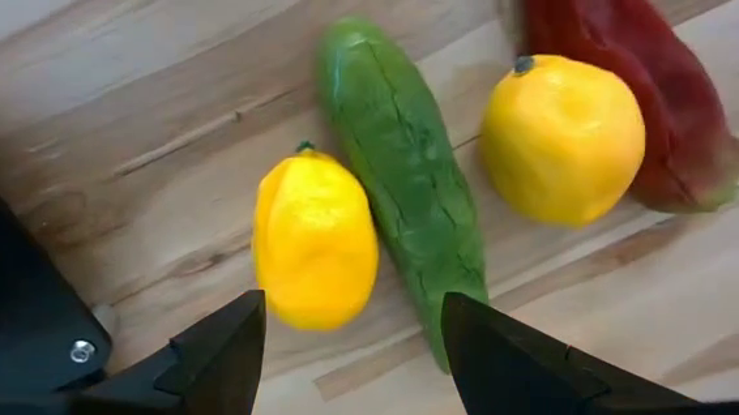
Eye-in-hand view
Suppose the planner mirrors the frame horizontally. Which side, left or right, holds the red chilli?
Left
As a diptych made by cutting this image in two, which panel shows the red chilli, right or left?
Right
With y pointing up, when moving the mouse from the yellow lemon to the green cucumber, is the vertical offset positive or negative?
Positive
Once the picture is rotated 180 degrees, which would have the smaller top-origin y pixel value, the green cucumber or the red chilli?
The green cucumber
